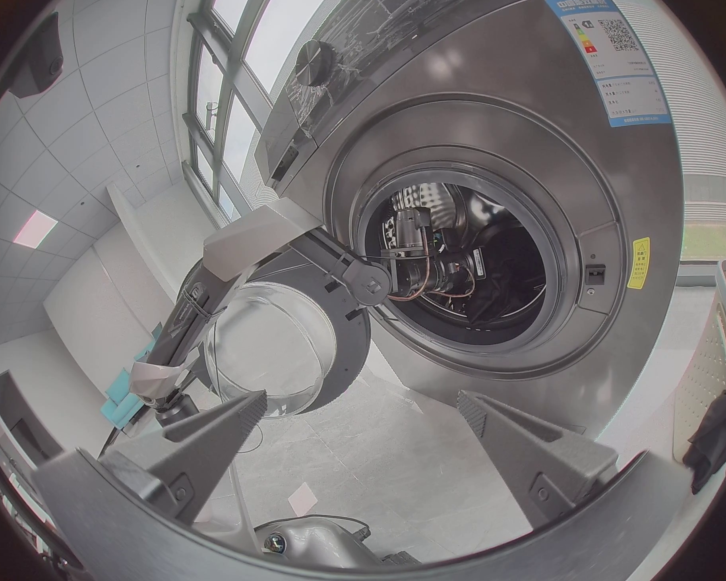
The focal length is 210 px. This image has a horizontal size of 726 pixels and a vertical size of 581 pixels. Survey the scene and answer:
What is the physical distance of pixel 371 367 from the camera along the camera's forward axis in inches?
34.81

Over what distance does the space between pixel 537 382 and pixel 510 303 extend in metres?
0.185

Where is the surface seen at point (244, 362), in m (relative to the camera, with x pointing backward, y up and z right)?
(-0.417, -0.165, -0.271)

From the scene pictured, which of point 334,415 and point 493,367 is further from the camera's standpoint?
point 334,415

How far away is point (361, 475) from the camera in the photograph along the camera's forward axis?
494 millimetres

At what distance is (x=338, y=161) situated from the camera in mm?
263

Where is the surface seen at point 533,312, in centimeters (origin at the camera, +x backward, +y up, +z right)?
(-26.5, -3.4, 26.4)

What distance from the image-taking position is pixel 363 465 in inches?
20.58

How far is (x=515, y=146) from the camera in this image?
13.2 cm

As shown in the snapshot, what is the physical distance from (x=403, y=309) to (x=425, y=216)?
20.3 centimetres

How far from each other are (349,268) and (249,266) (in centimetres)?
12.6

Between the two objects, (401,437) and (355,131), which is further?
(401,437)

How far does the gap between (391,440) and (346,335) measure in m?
0.408

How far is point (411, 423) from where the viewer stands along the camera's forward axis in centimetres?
57.9

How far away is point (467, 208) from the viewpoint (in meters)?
0.464

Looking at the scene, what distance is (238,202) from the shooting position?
7.374 feet

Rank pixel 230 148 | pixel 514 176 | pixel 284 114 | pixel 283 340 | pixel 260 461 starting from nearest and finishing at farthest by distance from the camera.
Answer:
1. pixel 514 176
2. pixel 284 114
3. pixel 283 340
4. pixel 260 461
5. pixel 230 148

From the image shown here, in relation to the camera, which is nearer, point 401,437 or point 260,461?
point 401,437

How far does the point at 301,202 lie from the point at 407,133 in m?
0.262

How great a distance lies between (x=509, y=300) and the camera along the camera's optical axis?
0.409 m

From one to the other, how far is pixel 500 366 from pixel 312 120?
0.493 metres

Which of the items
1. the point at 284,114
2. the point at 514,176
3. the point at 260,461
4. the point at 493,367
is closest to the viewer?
the point at 514,176

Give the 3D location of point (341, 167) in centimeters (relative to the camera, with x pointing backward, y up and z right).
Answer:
(-27.1, 17.8, -3.1)
